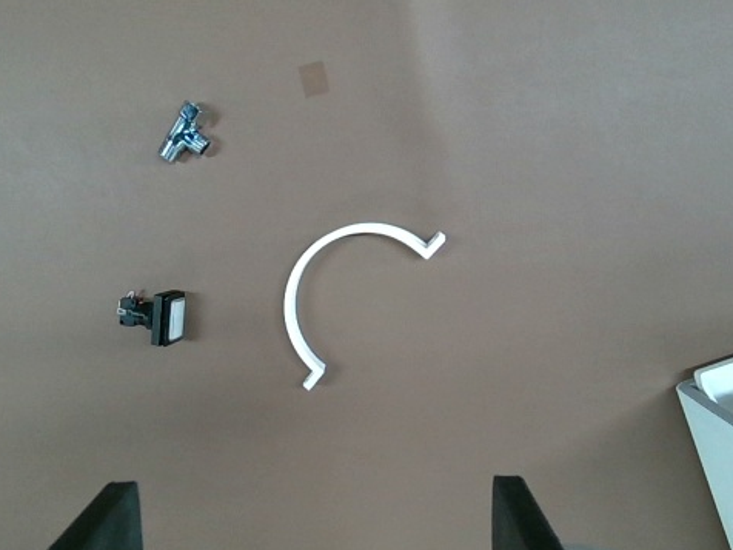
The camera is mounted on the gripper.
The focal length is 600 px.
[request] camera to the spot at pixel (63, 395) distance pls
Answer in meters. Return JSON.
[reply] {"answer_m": 0.613}
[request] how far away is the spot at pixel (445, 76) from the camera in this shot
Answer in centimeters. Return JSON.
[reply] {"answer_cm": 55.6}
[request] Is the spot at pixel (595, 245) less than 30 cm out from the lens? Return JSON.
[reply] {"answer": false}
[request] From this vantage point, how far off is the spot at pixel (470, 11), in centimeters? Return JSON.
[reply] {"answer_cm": 54.7}
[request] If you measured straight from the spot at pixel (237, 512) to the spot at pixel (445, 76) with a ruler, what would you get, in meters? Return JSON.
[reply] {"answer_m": 0.487}
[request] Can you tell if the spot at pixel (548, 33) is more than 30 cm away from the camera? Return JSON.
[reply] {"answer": true}
